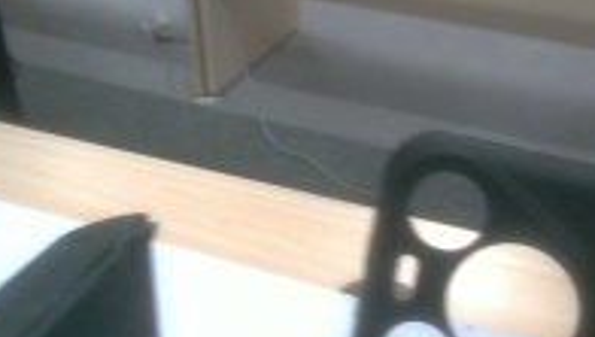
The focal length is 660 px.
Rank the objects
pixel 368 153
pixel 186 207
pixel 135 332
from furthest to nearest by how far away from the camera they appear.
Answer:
1. pixel 368 153
2. pixel 186 207
3. pixel 135 332

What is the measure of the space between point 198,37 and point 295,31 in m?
0.56

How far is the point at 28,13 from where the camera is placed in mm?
2351

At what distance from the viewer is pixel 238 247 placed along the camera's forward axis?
38.3cm

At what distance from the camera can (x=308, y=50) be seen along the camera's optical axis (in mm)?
2133

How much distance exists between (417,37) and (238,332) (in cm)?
202.5

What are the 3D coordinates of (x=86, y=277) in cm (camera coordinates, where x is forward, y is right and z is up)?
(7.8, -2.4, -1.3)

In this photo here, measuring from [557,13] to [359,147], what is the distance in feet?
1.82

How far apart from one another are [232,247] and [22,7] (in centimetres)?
229.0

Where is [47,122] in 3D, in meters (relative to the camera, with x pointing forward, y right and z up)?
(1.748, -0.631, 0.113)

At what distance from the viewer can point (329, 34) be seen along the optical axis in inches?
88.21

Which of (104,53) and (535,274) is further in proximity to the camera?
(104,53)

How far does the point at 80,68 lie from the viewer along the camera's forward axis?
78.86 inches

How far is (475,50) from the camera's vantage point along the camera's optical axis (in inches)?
84.88

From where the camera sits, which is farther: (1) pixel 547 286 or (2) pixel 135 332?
(1) pixel 547 286

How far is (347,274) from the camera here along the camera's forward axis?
0.36m

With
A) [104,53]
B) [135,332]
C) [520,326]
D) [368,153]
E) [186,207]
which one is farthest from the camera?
[104,53]

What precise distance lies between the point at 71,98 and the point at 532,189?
1840mm

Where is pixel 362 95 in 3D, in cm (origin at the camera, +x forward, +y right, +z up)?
(188.3, 18.9, 20.6)

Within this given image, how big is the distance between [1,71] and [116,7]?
1.05 metres

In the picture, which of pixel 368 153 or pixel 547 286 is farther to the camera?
pixel 368 153

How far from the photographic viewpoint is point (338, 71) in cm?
201.4

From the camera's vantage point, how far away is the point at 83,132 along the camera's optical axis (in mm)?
1711
